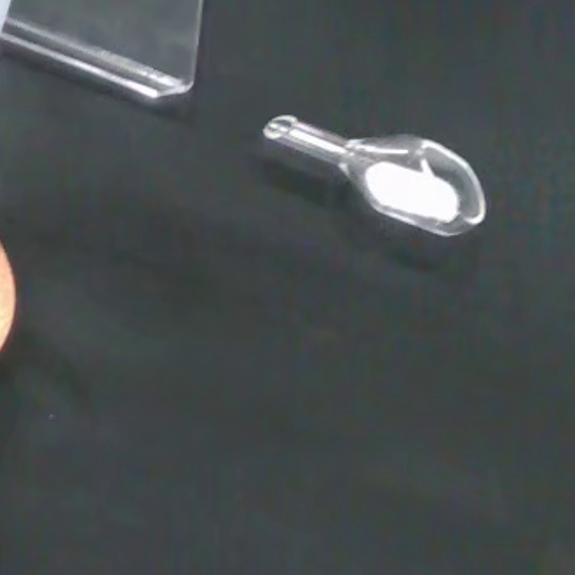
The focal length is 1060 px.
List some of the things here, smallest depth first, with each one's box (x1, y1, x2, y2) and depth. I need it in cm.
- white powder: [364, 162, 460, 223], 46.9 cm
- glass weighing funnel: [263, 115, 486, 237], 47.2 cm

